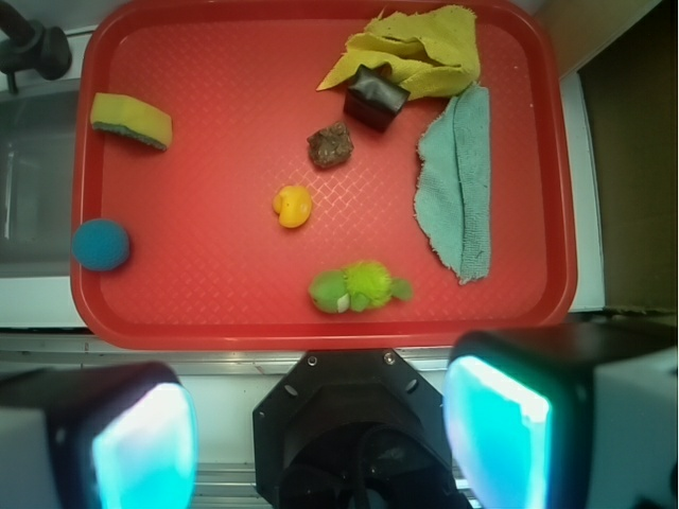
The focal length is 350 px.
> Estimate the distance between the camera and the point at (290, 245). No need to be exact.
27 cm.
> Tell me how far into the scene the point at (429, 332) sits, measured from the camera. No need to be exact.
26 cm.
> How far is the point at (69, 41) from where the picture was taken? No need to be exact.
29 cm.
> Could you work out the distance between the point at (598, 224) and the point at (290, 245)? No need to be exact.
27 cm.
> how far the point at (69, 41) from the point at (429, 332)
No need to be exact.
40 cm.
